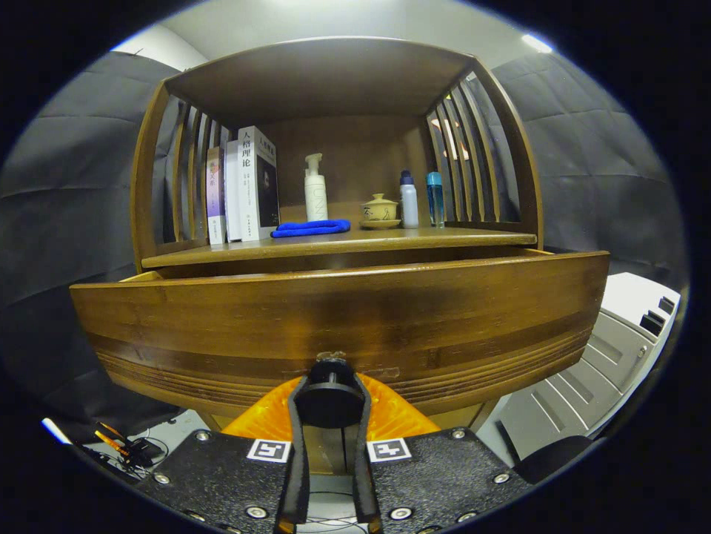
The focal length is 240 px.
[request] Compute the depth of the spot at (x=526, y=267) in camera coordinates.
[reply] The depth is 5.6 inches.
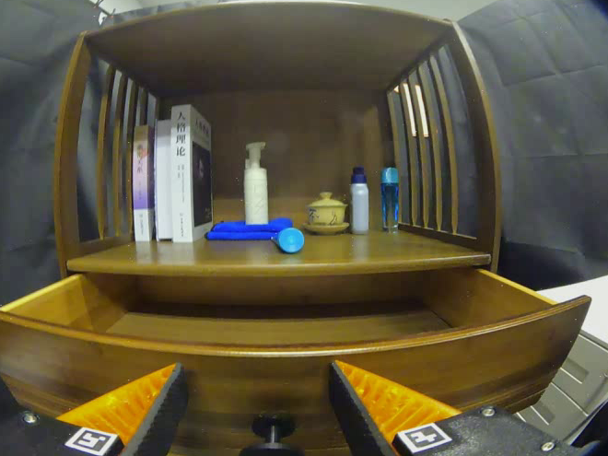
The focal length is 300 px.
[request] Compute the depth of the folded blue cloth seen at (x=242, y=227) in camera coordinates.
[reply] The depth is 19.6 inches.
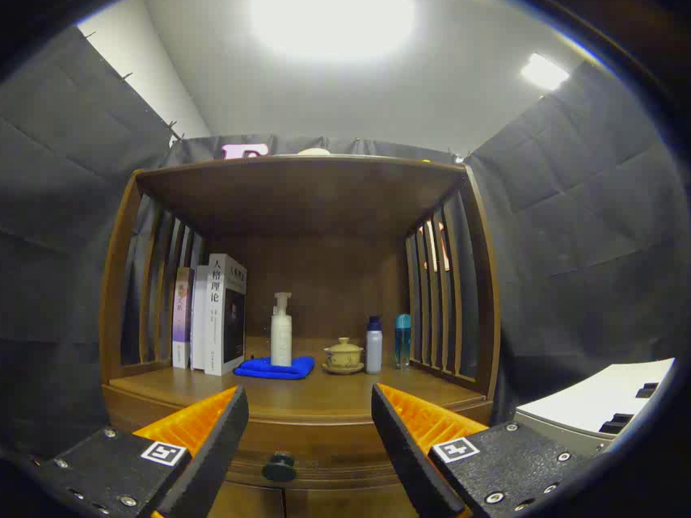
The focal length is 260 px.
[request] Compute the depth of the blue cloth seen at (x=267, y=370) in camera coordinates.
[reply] The depth is 16.9 inches.
